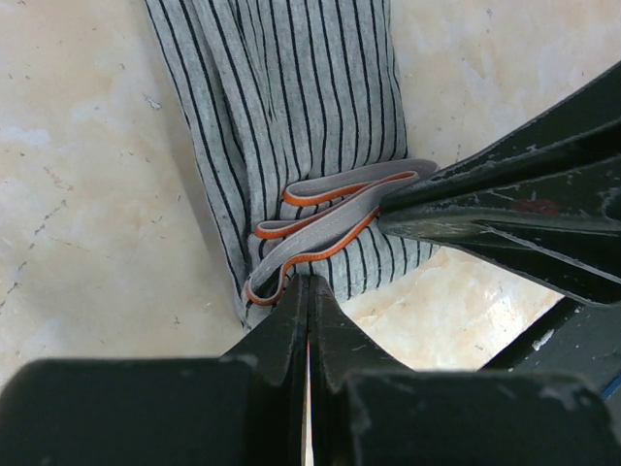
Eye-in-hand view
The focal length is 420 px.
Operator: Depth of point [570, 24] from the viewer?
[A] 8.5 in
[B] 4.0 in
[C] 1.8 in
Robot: [A] 8.5 in
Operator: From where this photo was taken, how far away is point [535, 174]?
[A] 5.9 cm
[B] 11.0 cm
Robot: [B] 11.0 cm
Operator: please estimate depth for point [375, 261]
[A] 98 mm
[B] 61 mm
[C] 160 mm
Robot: [C] 160 mm
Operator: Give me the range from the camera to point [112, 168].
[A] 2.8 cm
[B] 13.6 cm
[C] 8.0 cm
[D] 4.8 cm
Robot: [B] 13.6 cm
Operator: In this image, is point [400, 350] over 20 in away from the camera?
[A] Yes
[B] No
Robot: [B] No
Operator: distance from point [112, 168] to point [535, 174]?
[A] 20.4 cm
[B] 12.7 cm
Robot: [B] 12.7 cm
